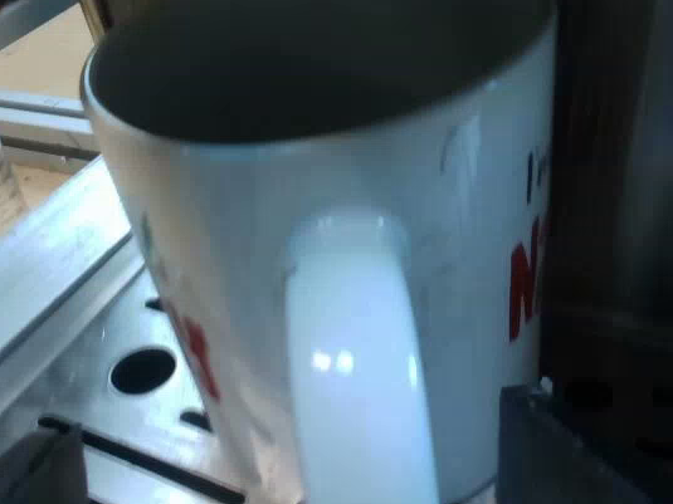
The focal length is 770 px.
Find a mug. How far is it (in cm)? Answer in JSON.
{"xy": [325, 145], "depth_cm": 10.3}
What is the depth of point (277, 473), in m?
0.16
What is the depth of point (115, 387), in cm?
21.2
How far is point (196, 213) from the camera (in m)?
0.12
